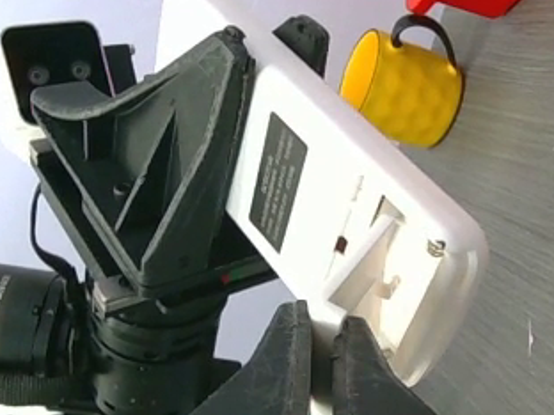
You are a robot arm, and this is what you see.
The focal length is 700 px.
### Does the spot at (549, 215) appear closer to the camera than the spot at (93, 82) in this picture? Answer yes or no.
No

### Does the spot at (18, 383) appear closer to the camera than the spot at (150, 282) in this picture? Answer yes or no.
No

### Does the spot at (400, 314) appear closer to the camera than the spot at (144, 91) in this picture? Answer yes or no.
Yes

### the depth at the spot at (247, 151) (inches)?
7.6

